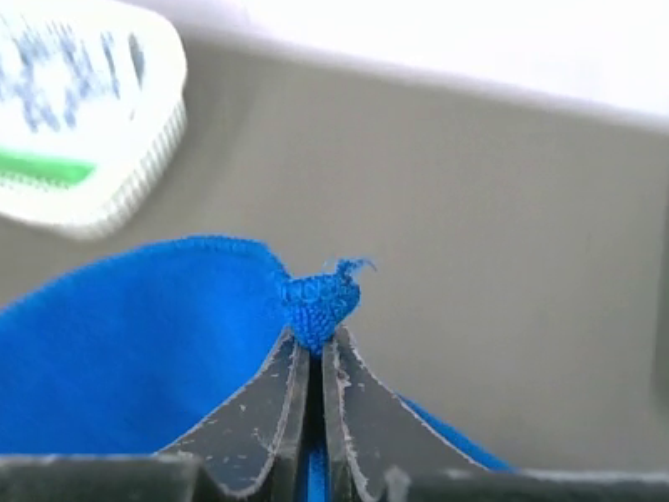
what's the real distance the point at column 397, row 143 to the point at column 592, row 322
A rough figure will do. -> 26cm.
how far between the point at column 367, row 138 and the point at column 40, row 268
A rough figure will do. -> 36cm.
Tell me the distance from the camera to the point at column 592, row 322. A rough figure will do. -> 56cm.
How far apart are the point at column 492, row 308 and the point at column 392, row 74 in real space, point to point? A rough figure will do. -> 29cm.
